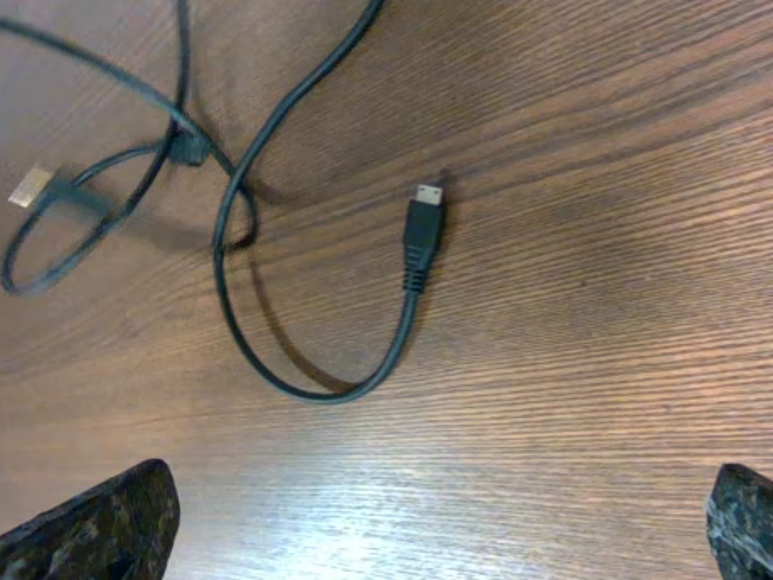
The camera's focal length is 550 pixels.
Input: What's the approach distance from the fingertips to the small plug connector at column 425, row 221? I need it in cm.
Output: 14.8
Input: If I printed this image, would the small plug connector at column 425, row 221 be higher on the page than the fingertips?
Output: yes
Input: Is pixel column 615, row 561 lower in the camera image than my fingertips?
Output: yes
